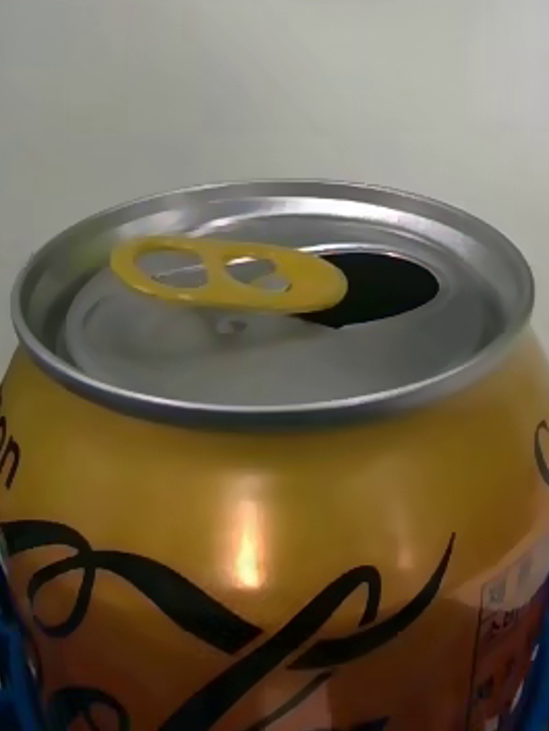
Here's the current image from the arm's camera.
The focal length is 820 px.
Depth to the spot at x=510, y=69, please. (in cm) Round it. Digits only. 36
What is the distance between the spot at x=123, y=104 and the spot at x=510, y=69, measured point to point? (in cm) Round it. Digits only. 20
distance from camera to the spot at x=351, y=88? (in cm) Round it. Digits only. 38
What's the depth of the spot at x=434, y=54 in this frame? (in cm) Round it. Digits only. 37
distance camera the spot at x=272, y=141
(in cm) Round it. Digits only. 37
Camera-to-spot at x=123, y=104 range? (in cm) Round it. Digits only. 42
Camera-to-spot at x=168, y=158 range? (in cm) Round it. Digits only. 39
